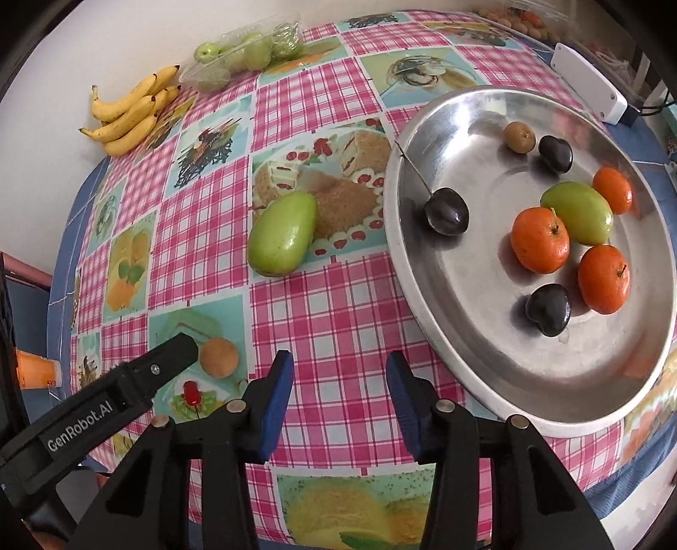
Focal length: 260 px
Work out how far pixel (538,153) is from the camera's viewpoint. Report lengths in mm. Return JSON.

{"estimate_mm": 134}

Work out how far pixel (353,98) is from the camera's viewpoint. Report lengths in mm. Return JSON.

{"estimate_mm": 191}

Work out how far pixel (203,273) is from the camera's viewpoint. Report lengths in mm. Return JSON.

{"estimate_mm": 186}

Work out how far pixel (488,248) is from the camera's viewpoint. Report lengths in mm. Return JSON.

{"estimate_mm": 135}

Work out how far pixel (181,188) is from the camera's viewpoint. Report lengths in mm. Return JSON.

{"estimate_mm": 224}

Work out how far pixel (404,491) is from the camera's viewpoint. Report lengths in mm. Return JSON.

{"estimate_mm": 113}

